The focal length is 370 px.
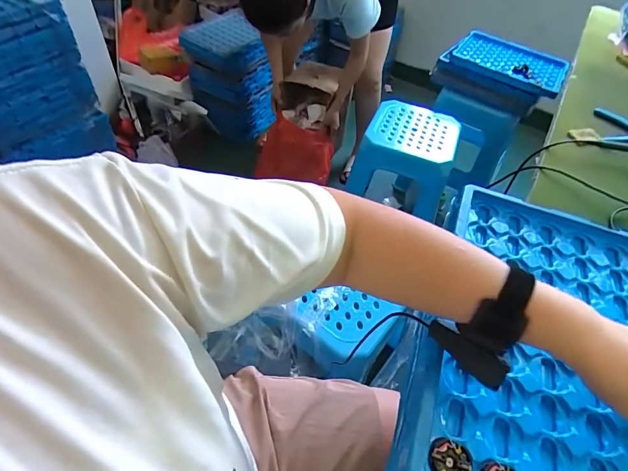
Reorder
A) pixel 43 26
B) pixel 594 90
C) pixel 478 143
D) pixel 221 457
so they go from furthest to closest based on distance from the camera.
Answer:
pixel 478 143, pixel 43 26, pixel 594 90, pixel 221 457

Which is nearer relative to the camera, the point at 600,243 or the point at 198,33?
the point at 600,243

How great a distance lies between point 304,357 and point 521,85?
1.16m

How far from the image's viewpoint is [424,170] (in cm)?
127.0

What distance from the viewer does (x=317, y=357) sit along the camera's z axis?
76.4cm

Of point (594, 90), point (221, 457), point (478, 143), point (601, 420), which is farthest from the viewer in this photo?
point (478, 143)

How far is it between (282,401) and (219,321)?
1.037 feet

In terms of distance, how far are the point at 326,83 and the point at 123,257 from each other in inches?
52.10

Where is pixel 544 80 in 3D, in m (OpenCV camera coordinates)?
(0.786, -0.530, 1.276)

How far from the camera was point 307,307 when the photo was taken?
30.52 inches

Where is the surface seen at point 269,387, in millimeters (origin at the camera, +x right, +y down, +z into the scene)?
(-64, 220, 541)

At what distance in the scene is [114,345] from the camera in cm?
18.7

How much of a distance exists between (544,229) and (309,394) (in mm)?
386

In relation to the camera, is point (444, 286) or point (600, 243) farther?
point (600, 243)

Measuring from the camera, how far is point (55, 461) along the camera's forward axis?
0.16m

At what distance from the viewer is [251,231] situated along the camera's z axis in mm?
246

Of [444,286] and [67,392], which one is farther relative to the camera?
[444,286]

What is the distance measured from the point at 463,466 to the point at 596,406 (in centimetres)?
14.8

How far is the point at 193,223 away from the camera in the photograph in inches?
8.42

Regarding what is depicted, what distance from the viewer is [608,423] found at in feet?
1.11

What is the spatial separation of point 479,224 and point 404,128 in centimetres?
83.8

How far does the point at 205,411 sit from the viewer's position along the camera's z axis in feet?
0.76

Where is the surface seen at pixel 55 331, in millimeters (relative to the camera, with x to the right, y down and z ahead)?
(-118, 44, 170)
